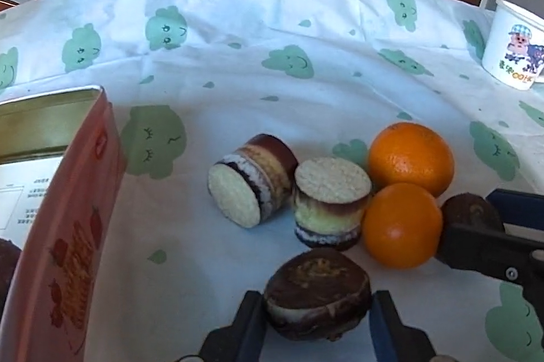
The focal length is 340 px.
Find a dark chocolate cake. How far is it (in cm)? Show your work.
Position in the image: (318, 302)
Edge pixels: (263, 294), (371, 294)
Span in the image = 371 - 263 = 108 px
Real span ≈ 3.7 cm
Distance = focal length · real span / span in the image = 340 · 3.7 / 108 = 11.6 cm
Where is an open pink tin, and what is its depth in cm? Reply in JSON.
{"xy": [64, 224], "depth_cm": 10.1}
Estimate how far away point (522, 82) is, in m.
0.35
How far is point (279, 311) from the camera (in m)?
0.11
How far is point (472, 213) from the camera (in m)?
0.15
